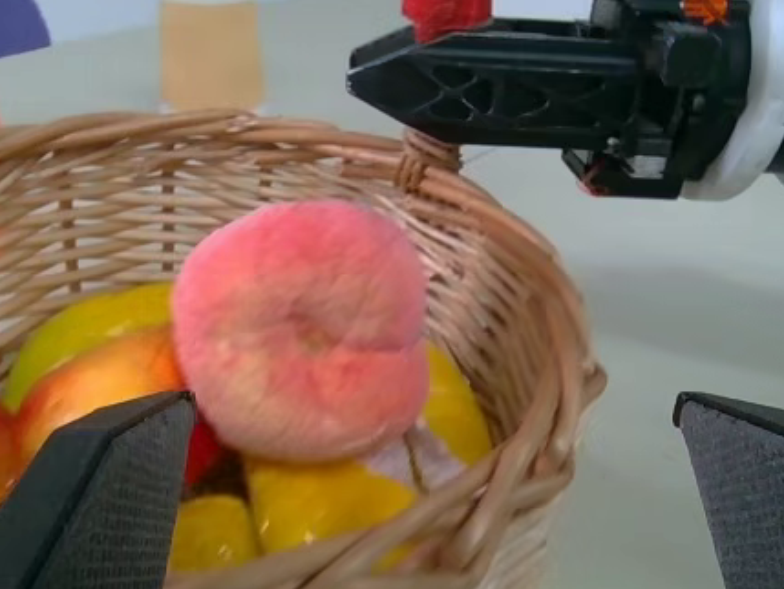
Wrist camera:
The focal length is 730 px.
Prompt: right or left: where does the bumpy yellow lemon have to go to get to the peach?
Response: Right

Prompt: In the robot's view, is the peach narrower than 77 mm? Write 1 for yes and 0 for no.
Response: 1

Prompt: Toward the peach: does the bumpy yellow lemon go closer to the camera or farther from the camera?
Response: Closer

